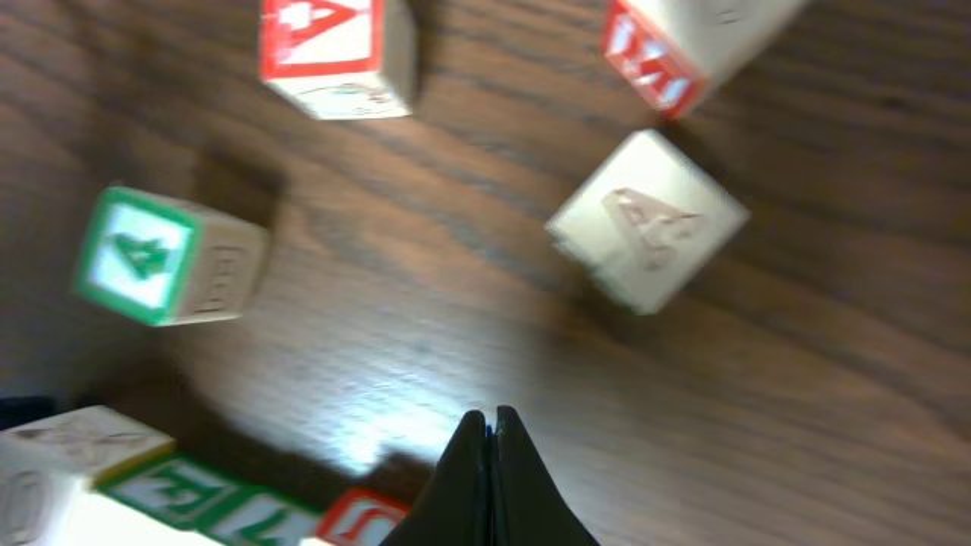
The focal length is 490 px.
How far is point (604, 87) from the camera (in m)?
0.138
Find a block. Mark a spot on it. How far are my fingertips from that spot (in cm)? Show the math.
Where the fingertips would meet: pixel (480, 451), depth ≈ 9.5 cm
Block: pixel (648, 219), depth ≈ 10.7 cm
Forward = object depth - fingertip depth = 10.7 - 9.5 = 1.2 cm
Right of the fingertips ≈ 3.7 cm
Down from the fingertips ≈ -4.6 cm
Total distance = √(forward² + right² + down²) = √(1.2² + 3.7² + (-4.6)²) = 6.0 cm
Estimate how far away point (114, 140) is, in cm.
16.1
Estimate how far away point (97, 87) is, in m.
0.163
